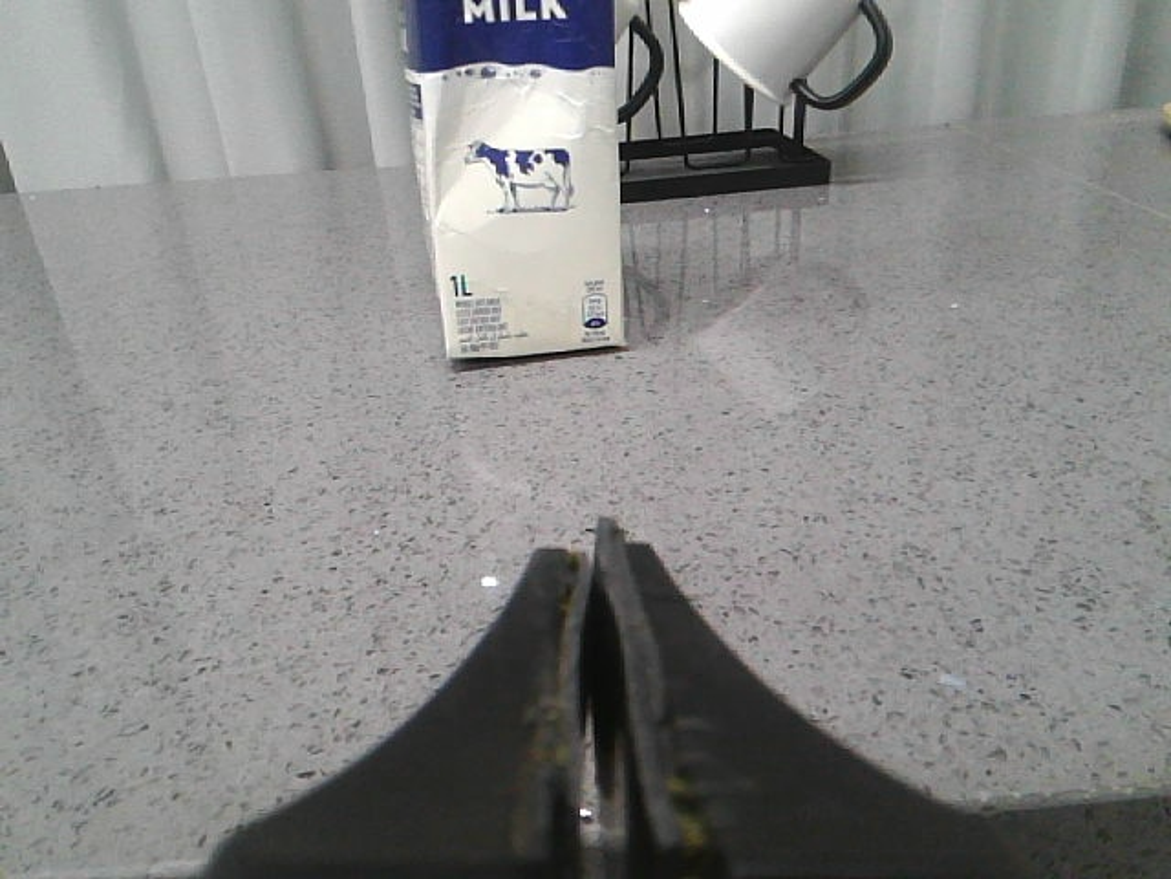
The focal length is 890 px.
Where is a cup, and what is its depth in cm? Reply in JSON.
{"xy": [771, 41], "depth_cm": 52.6}
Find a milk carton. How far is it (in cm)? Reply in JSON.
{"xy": [509, 77], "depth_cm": 31.6}
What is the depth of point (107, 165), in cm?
73.0
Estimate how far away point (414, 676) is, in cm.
20.9
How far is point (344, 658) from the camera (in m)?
0.216
